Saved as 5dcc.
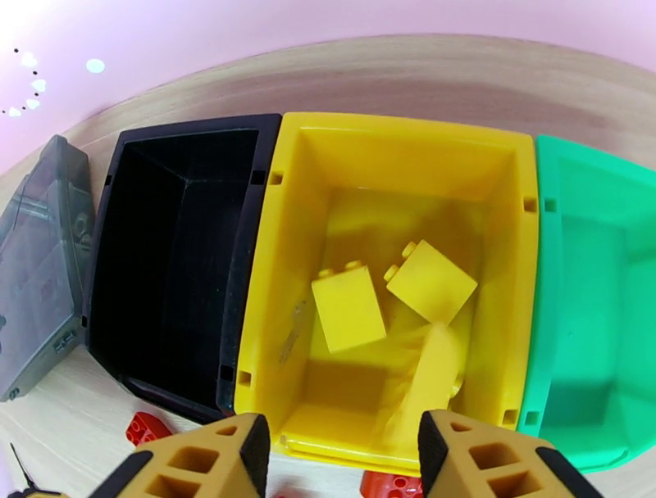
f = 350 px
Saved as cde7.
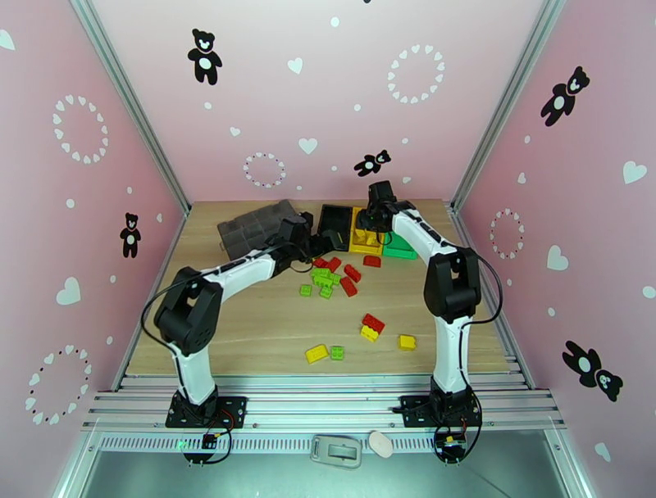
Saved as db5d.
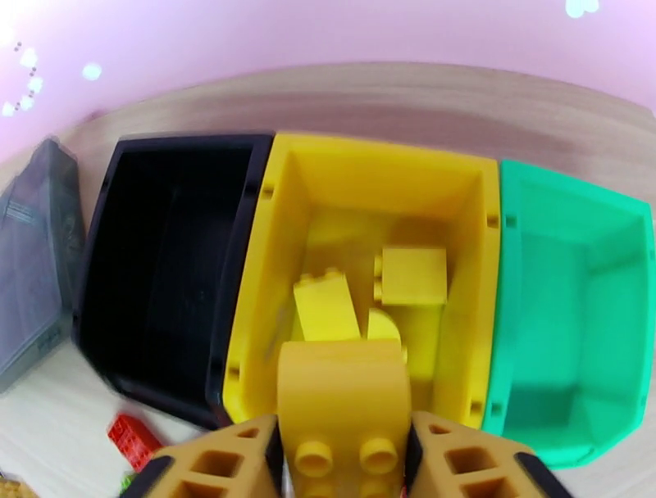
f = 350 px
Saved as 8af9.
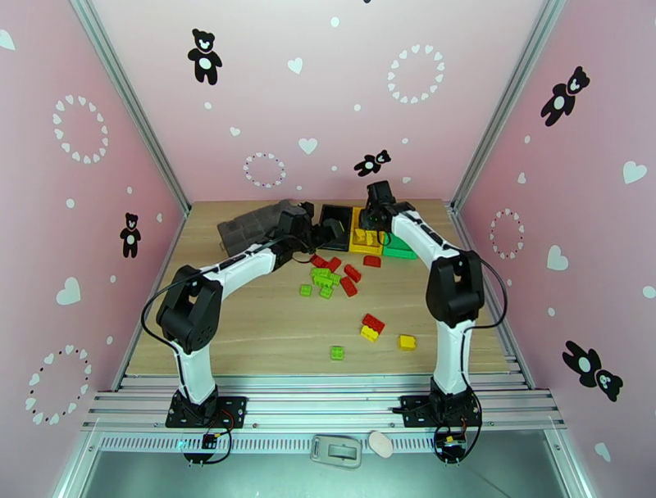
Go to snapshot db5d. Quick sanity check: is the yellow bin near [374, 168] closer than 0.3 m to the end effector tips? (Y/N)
Y
